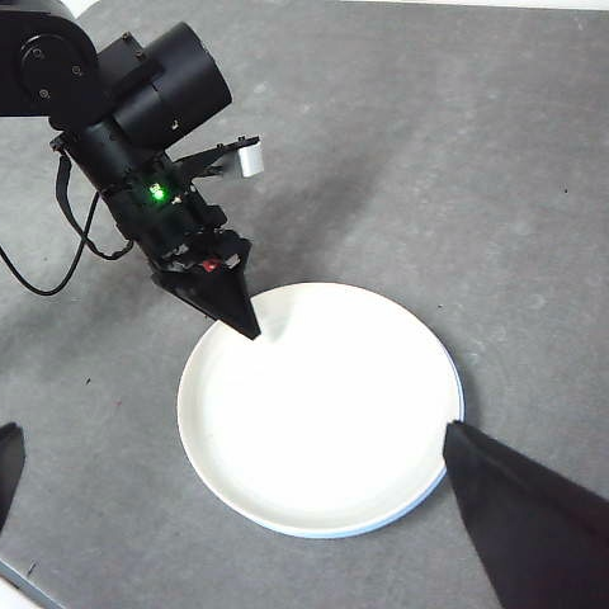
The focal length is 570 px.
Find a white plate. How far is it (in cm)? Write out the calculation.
Location: (312, 424)
Edges: (279, 530), (356, 288)
Apparent size = √((356 - 279)² + (530 - 288)²) = 254 px
True size ≈ 19.8 cm
Depth = focal length · true size / apparent size = 570 · 19.8 / 254 = 44.4 cm
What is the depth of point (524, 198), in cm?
51.0
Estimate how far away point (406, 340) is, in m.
0.446
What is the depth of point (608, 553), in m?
0.075
